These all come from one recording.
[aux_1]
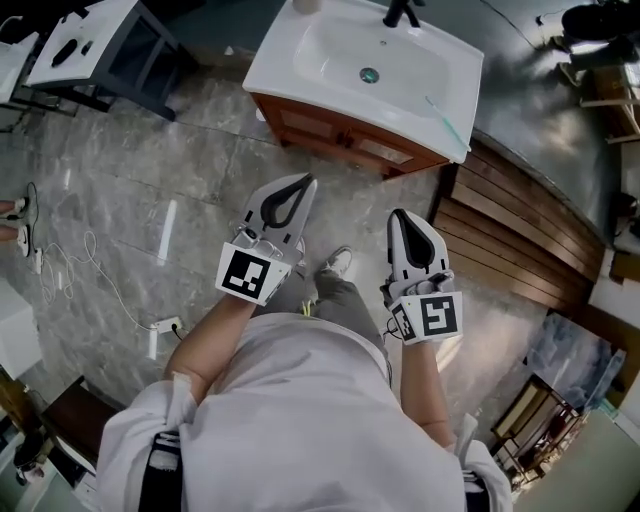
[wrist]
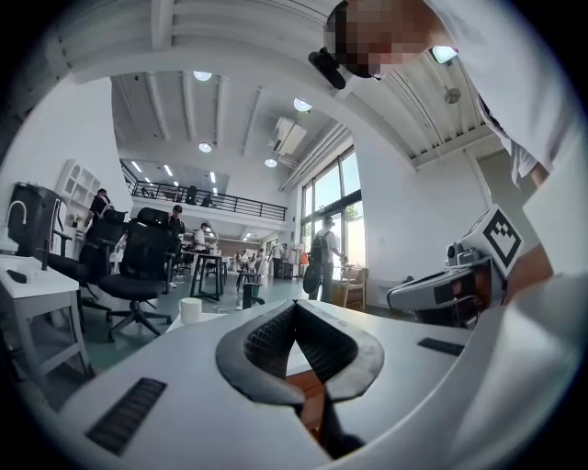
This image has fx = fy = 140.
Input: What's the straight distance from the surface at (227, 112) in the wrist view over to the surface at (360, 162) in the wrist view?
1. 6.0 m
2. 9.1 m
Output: 1
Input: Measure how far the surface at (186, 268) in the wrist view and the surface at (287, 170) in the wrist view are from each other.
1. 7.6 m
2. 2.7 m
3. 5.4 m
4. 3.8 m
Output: 1
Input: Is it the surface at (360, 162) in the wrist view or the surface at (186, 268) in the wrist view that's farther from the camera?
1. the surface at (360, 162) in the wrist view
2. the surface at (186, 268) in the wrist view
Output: 2
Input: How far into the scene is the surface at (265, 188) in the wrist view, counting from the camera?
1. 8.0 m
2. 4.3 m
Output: 1
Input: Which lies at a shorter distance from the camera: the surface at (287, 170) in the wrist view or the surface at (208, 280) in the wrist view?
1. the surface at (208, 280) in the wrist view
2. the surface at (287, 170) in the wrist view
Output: 1
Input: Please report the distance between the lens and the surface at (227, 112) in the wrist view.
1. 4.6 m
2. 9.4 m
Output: 1
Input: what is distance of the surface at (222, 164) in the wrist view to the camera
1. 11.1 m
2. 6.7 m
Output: 2
